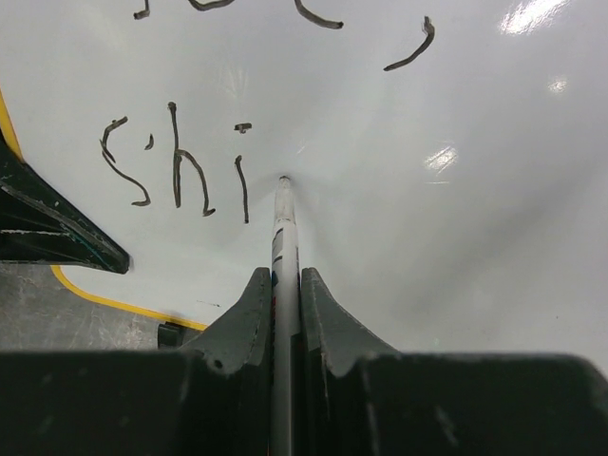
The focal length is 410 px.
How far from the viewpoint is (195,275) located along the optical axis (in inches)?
9.34

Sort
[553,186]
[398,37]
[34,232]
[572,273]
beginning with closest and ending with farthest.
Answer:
[398,37] → [553,186] → [572,273] → [34,232]

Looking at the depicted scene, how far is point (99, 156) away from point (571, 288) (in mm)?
234

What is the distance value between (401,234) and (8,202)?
0.201 m

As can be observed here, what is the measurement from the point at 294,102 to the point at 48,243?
163 millimetres

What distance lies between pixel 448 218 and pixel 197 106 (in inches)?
4.66

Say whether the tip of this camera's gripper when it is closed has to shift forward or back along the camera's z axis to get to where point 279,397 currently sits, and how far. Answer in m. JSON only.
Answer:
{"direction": "back", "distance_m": 0.057}

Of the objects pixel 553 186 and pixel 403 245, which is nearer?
pixel 553 186

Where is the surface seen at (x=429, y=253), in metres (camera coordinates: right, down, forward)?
(0.060, 0.012, 0.197)

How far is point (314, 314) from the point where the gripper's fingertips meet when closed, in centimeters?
5.2

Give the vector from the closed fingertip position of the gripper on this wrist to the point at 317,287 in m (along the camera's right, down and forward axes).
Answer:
(0.009, 0.000, -0.030)

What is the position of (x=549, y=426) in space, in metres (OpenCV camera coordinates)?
(0.018, 0.015, 0.031)

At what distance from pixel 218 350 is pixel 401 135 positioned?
0.118 metres

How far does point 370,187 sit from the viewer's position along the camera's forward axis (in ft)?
0.588

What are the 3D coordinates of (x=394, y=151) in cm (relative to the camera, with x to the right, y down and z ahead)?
(3.6, -3.1, 16.7)

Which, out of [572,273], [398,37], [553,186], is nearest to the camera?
[398,37]

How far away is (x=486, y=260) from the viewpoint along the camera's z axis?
7.64 inches

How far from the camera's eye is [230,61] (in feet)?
0.505

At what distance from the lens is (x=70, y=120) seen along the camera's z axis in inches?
7.21

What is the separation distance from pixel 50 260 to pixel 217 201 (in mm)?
112

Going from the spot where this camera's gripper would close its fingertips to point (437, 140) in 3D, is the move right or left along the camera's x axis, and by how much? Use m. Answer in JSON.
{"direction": "right", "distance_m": 0.057}

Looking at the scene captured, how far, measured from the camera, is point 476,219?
18.1 cm

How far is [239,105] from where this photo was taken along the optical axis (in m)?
0.165

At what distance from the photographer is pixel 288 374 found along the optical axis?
0.320 feet

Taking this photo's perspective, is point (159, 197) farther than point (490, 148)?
Yes

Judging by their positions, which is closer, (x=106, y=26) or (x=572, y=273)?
(x=106, y=26)

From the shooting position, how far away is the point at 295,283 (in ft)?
0.433
